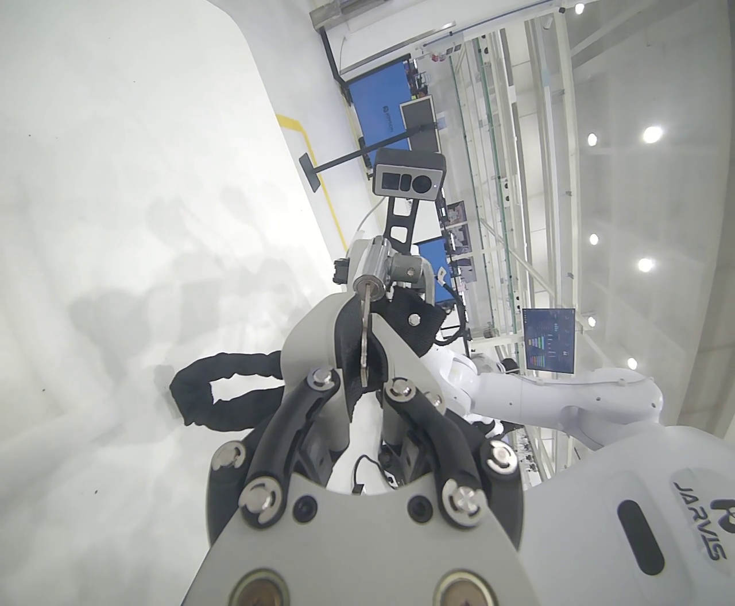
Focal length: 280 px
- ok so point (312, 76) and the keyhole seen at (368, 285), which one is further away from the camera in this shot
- Point (312, 76) is the more distant one.
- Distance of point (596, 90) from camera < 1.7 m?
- No
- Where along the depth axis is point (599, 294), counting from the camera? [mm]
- I'd estimate 3988 mm.
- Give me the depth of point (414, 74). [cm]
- Somewhere near 350.4 cm.
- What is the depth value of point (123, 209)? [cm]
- It's about 23.7 cm away.
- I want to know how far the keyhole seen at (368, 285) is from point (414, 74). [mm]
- The distance is about 4651 mm.
